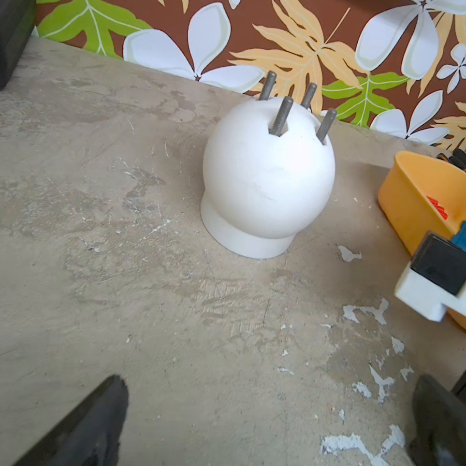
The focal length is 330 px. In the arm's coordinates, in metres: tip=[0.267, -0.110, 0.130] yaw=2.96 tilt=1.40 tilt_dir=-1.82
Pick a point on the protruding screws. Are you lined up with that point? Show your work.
Protruding screws: pixel (285, 109)
Where the gripper would land if it went straight down: below the image
Offset right in the image ~ 0.005 m
Offset up in the image ~ 0.189 m
Image right, in the arm's axes = (cos(yaw), sin(yaw)) = (cos(2.96), sin(2.96)) = (-0.984, 0.181)
Image up, in the arm's axes = (-sin(yaw), cos(yaw)) = (-0.181, -0.984)
Move = offset right * image right + offset up * image up = 0.005 * (-0.984, 0.181) + 0.189 * (-0.181, -0.984) = (-0.039, -0.185) m
Target = tip + move = (0.267, -0.110) + (-0.039, -0.185) = (0.228, -0.295) m
Distance to move = sqrt((-0.039)**2 + (-0.185)**2) = 0.189 m
Lined up (within 0.02 m)? 0.189 >= 0.02, so no
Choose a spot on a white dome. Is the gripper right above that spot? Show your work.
White dome: pixel (265, 177)
Where the gripper would land if it went straight down: below the image
Offset right in the image ~ 0.005 m
Offset up in the image ~ 0.161 m
Image right, in the arm's axes = (cos(yaw), sin(yaw)) = (cos(2.96), sin(2.96)) = (-0.984, 0.181)
Image up, in the arm's axes = (-sin(yaw), cos(yaw)) = (-0.181, -0.984)
Move = offset right * image right + offset up * image up = 0.005 * (-0.984, 0.181) + 0.161 * (-0.181, -0.984) = (-0.034, -0.158) m
Target = tip + move = (0.267, -0.110) + (-0.034, -0.158) = (0.233, -0.268) m
Distance to move = sqrt((-0.034)**2 + (-0.158)**2) = 0.162 m
Lined up (within 0.02 m)? 0.162 >= 0.02, so no
